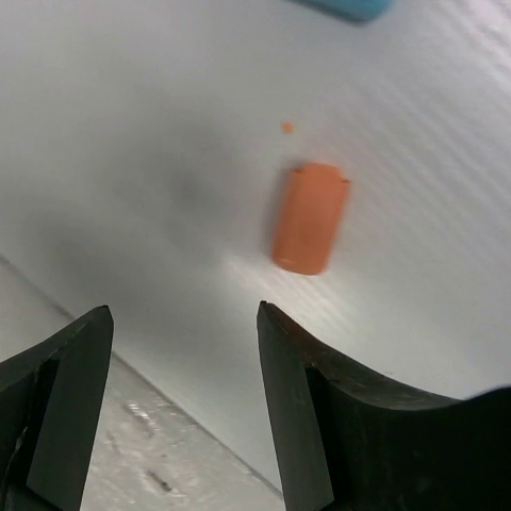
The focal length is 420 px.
| width (the orange cap @ (x=316, y=197)) (inches) | 0.9 |
| the orange cap @ (x=316, y=197) size along longest axis (inches) | 1.7 |
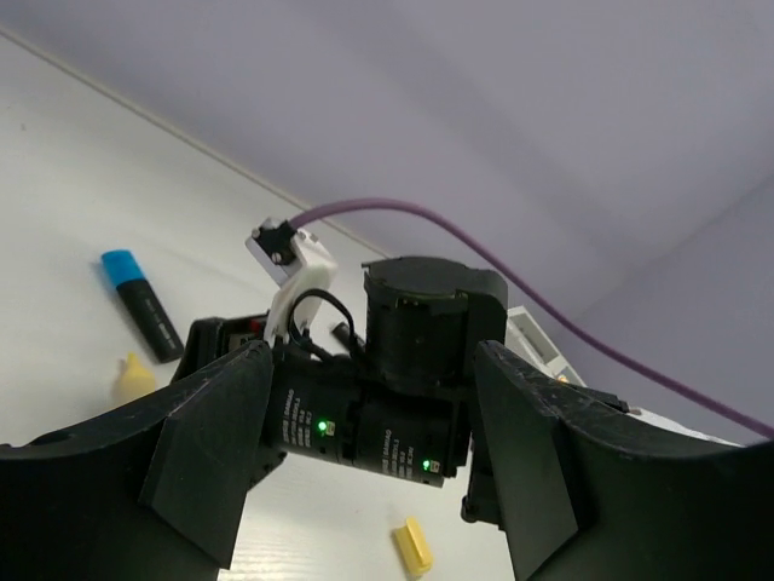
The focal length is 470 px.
| width (the black marker @ (x=138, y=297)) (inches) | 0.9 |
